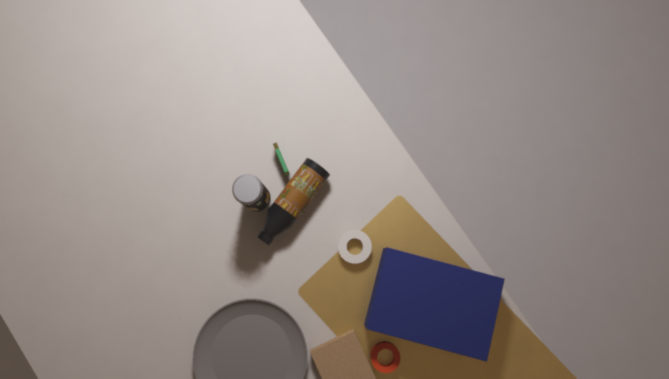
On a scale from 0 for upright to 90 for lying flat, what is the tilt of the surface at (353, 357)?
90 degrees
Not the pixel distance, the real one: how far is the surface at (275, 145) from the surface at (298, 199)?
116 millimeters
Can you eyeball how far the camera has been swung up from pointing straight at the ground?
8 degrees
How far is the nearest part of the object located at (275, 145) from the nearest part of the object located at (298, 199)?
11 millimeters
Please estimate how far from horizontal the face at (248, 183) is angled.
0 degrees
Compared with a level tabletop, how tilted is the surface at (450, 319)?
0 degrees
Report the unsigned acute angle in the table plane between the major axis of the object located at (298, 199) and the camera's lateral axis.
54 degrees
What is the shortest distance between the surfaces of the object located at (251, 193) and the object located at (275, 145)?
45 millimeters
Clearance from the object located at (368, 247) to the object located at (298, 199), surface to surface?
86 millimeters
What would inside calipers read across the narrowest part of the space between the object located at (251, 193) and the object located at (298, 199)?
8 millimeters
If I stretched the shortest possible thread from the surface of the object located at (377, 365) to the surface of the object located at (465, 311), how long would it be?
19 millimeters
